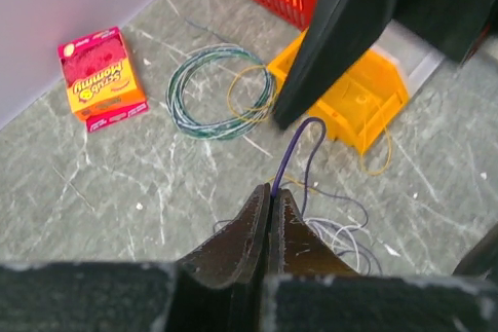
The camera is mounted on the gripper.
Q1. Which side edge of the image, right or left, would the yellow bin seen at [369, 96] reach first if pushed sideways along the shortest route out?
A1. right

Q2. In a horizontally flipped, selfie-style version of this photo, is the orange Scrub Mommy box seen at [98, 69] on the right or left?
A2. right

